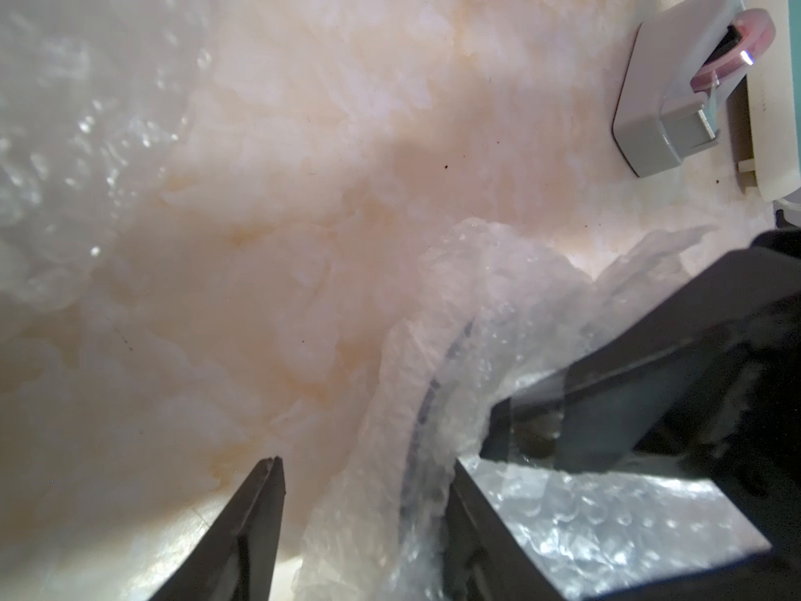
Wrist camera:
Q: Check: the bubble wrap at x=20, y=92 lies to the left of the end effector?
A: yes
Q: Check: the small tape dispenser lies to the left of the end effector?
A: no
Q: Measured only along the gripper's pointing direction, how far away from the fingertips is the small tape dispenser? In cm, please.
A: 19.3
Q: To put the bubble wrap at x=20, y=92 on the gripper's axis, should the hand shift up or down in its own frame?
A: up
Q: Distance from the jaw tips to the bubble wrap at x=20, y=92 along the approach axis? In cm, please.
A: 3.7
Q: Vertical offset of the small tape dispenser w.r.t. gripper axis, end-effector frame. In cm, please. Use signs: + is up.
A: 12.2
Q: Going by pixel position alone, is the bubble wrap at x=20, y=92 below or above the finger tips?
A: above
